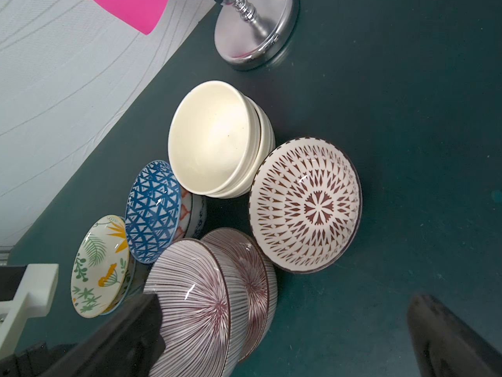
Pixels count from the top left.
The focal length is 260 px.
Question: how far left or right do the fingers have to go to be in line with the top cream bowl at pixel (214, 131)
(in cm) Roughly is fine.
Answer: 8 centimeters to the left.

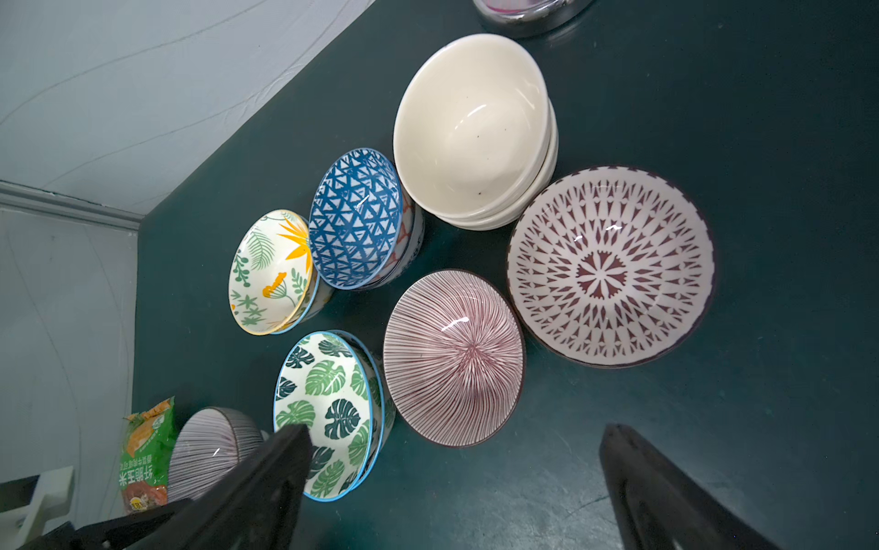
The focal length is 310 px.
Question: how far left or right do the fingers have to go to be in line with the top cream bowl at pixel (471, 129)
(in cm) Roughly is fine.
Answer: 2 centimeters to the right.

